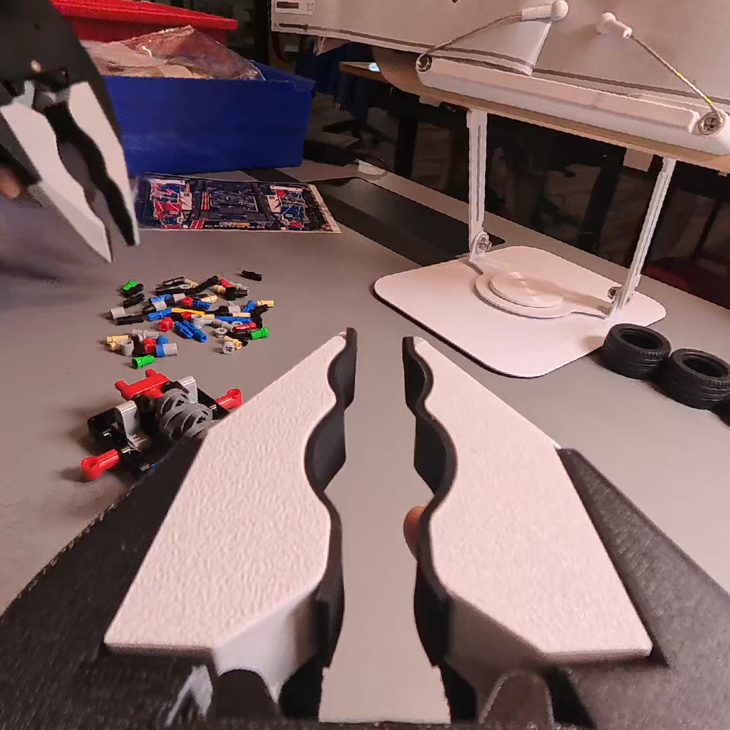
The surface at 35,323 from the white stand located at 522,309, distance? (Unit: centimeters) Around 34.5 cm.
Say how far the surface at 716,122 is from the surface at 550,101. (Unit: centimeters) approx 9.4 cm
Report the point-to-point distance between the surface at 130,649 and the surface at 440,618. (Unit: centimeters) ~3.9 cm
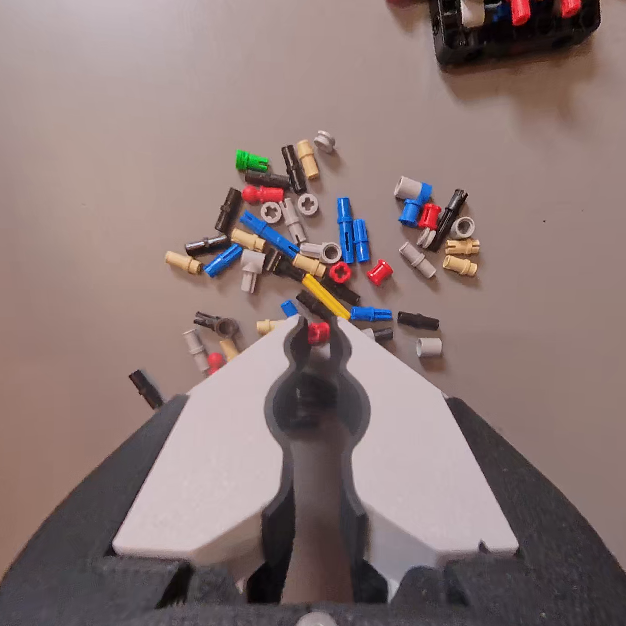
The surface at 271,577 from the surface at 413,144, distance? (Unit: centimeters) Around 18.4 cm.
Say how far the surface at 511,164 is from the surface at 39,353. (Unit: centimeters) approx 19.4 cm
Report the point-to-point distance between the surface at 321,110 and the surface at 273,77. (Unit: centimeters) ~2.0 cm
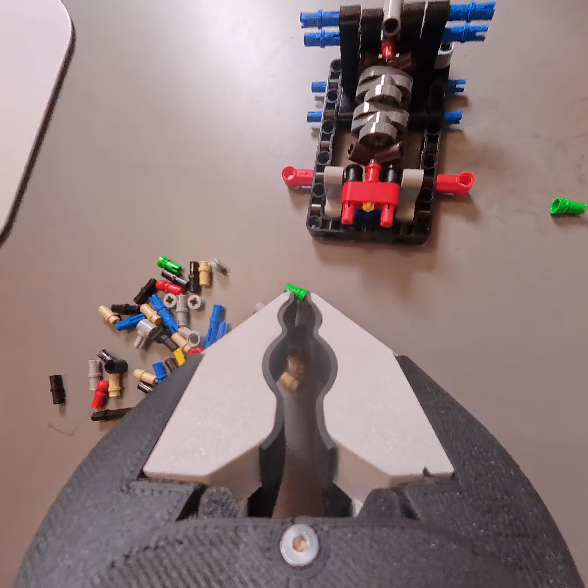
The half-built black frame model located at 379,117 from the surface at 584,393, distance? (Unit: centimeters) Around 14.2 cm.
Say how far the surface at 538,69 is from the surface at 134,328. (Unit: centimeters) approx 23.5 cm
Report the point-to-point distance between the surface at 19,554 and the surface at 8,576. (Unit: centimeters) ~1.3 cm
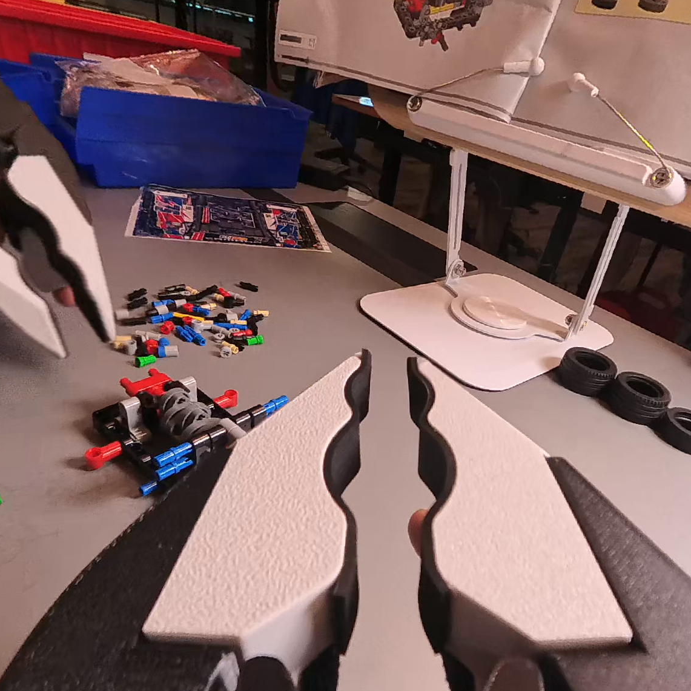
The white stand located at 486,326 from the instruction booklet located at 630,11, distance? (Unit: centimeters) Around 23.2 cm.
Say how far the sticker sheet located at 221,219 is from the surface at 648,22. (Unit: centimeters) approx 43.8 cm
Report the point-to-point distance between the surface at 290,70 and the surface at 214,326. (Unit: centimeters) ~388.3 cm
